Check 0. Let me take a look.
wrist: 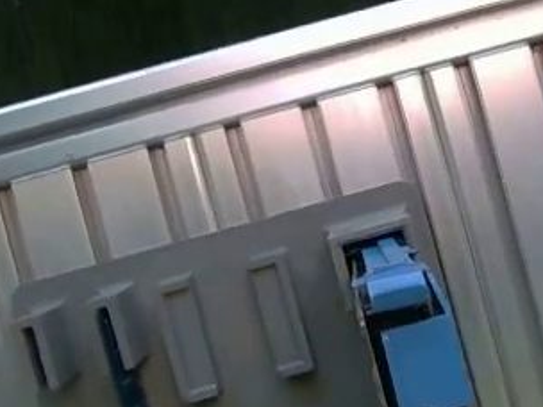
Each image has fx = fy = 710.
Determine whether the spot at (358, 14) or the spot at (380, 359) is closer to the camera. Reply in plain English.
Looking at the spot at (358, 14) and the spot at (380, 359), what sits nearer the lens is the spot at (380, 359).

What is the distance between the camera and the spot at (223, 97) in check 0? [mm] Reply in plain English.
The spot at (223, 97) in check 0 lies at roughly 357 millimeters from the camera.

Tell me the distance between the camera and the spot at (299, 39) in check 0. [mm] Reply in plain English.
The distance from the camera to the spot at (299, 39) in check 0 is 350 millimeters.

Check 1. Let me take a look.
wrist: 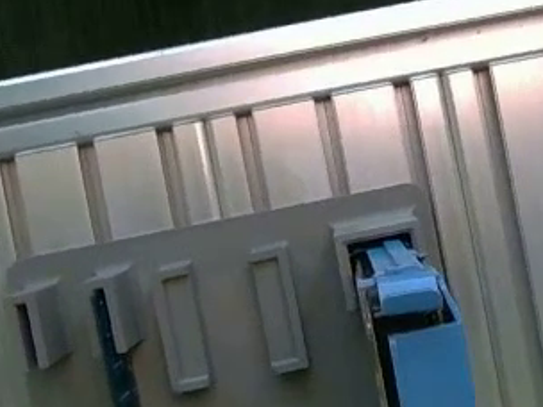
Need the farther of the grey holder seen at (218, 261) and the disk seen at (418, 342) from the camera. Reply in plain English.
Out of the grey holder seen at (218, 261) and the disk seen at (418, 342), the one further from the camera is the grey holder.

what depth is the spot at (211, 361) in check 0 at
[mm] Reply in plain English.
The estimated depth of the spot at (211, 361) in check 0 from the camera is 348 millimeters.

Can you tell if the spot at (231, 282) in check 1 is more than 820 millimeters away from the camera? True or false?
False

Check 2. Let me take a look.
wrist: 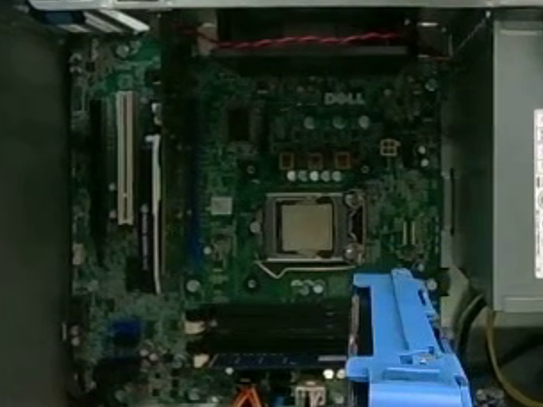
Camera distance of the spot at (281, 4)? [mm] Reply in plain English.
The camera is separated from the spot at (281, 4) by 304 millimeters.

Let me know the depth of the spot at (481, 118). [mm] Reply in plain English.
The depth of the spot at (481, 118) is 343 millimeters.

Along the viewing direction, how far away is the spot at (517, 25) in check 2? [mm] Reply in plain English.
Looking through the camera, the spot at (517, 25) in check 2 is about 306 millimeters away.

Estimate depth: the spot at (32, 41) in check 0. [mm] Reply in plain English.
From the lens, the spot at (32, 41) in check 0 is about 1207 millimeters away.

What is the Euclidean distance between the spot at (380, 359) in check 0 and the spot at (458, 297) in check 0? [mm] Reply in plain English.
Between the spot at (380, 359) in check 0 and the spot at (458, 297) in check 0, the distance is 161 millimeters.

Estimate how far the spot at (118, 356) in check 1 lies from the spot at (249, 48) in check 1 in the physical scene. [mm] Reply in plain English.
The direct distance between the spot at (249, 48) in check 1 and the spot at (118, 356) in check 1 works out to 157 millimeters.

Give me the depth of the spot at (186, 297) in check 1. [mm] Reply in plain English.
From where the picture was taken, the spot at (186, 297) in check 1 is about 342 millimeters away.

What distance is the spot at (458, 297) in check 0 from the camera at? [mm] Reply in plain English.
By my estimate, the spot at (458, 297) in check 0 is 347 millimeters from the camera.

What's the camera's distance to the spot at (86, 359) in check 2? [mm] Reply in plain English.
Along the camera's viewing axis, the spot at (86, 359) in check 2 is 488 millimeters out.

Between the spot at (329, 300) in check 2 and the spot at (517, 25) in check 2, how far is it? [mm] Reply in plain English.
distance from the spot at (517, 25) in check 2 to the spot at (329, 300) in check 2 is roughly 227 millimeters

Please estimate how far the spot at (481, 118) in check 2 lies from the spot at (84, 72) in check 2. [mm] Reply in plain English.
The spot at (481, 118) in check 2 and the spot at (84, 72) in check 2 are 266 millimeters apart.

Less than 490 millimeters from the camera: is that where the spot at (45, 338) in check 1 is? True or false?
True

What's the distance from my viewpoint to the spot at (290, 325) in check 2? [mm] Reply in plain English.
The depth of the spot at (290, 325) in check 2 is 466 millimeters.

